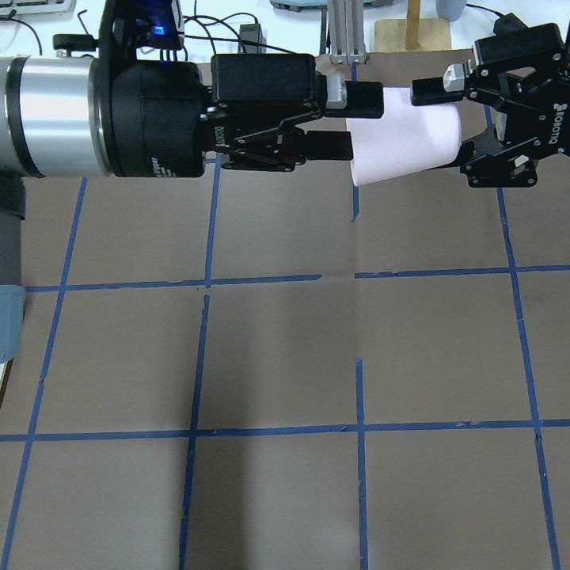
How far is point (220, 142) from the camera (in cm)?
38.8
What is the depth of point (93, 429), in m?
0.802
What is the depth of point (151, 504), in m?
0.760
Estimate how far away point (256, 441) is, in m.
0.784
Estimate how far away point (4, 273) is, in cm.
33.5
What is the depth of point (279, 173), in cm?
97.8
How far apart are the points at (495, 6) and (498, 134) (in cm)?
94.9
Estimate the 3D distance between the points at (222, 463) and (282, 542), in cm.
13.4
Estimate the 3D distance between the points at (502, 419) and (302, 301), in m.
0.343
